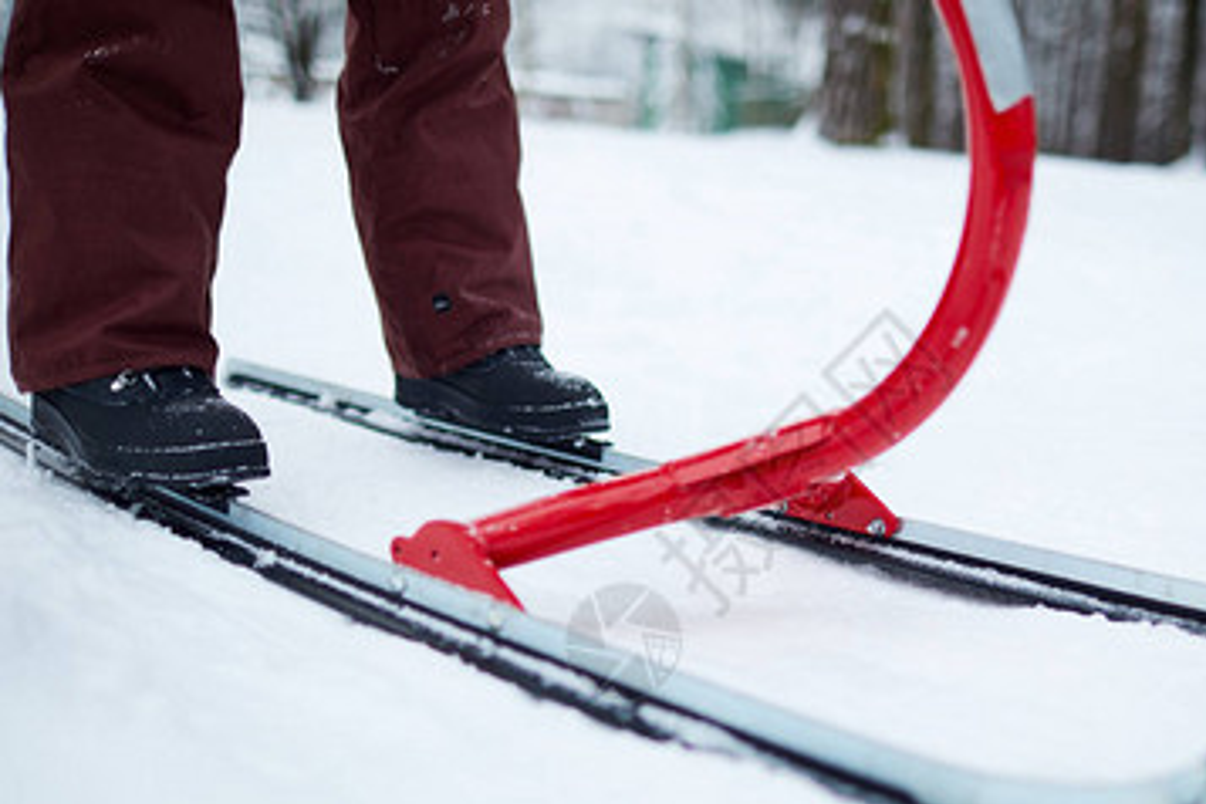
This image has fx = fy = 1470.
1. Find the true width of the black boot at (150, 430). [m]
0.12 metres
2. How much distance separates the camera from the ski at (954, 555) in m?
1.52 metres
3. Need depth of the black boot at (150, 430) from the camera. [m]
1.58 metres
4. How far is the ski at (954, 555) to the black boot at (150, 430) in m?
0.87 metres
